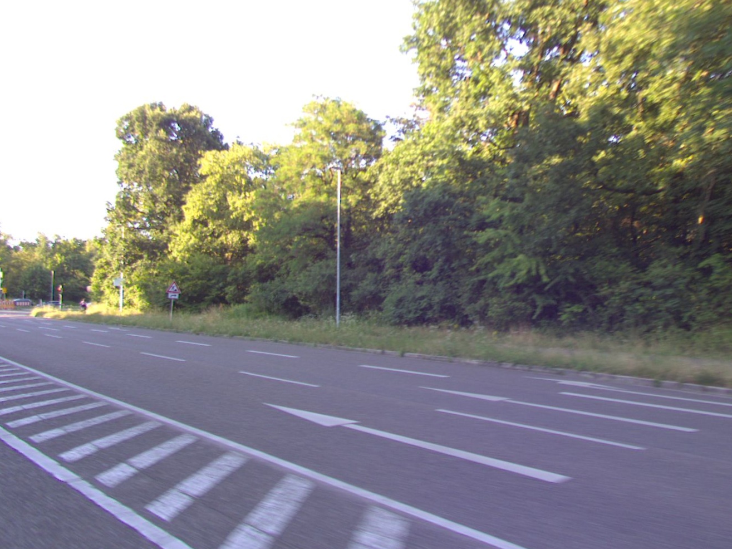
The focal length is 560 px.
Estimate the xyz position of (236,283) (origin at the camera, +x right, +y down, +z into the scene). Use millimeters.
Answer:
(-10715, 734, 47894)

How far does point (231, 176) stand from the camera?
181 ft

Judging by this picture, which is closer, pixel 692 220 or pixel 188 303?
pixel 692 220

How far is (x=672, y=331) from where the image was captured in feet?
56.1

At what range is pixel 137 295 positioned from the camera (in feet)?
175

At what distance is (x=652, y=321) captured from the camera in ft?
58.4

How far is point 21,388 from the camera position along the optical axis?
9.67 meters

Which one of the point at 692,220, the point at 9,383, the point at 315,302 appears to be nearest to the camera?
the point at 9,383

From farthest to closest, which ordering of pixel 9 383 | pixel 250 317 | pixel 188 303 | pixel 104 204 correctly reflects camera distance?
pixel 104 204, pixel 188 303, pixel 250 317, pixel 9 383

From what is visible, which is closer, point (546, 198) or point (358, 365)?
point (358, 365)

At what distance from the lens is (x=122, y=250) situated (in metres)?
55.4

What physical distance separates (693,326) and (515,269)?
632cm

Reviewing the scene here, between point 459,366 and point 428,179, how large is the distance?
43.7 ft

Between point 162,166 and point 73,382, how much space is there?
49590 mm

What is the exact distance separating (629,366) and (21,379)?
1267 centimetres

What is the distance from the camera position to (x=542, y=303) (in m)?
20.0

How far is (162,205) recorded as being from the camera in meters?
54.8

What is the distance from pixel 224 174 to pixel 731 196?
44.8 meters

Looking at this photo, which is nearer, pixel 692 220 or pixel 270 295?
pixel 692 220

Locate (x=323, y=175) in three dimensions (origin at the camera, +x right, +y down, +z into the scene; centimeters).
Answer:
(-260, -608, 3585)

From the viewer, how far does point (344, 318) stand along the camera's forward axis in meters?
31.4

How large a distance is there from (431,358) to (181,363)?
732 cm

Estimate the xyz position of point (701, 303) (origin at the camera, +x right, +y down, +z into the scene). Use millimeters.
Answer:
(10648, 893, 16748)
